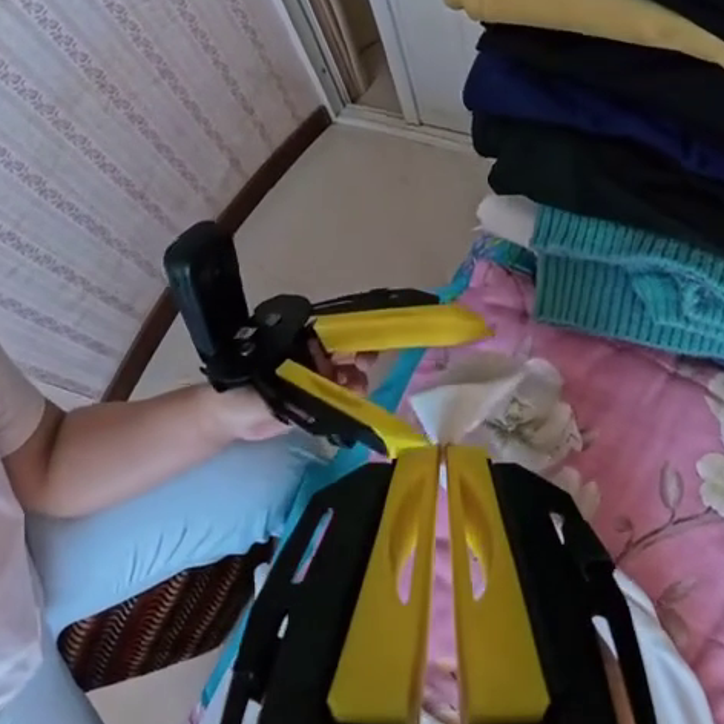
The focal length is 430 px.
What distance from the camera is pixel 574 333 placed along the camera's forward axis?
0.372m

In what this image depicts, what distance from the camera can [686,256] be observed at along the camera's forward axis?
22.7cm

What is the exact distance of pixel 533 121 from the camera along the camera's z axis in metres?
0.275

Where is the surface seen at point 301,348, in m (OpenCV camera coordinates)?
(-0.037, -0.008, 0.267)

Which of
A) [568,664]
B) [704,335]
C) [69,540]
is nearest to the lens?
[568,664]

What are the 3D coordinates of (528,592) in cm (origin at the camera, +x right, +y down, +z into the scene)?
(2.9, 4.1, 6.5)

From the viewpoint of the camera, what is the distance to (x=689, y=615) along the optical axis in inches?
9.89

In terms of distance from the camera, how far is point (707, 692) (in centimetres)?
21.7

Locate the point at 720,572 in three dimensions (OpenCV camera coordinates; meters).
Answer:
(0.310, 0.172, 0.256)

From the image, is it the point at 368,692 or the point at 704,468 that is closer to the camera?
the point at 368,692

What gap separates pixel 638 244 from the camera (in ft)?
0.828

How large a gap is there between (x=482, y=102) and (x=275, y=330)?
0.227 meters

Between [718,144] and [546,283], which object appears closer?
[718,144]

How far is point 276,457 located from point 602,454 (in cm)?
33.3

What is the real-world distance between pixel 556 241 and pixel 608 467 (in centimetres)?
19.1

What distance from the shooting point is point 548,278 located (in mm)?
328

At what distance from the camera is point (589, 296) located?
31.4cm

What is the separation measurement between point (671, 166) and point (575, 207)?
0.243 feet

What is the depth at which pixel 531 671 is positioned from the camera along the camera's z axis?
0.051 m

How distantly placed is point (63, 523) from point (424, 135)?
1403mm

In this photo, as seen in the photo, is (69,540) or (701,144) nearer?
(701,144)

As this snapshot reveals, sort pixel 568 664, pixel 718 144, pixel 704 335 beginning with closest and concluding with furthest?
pixel 568 664
pixel 718 144
pixel 704 335

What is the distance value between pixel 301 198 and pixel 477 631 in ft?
4.852
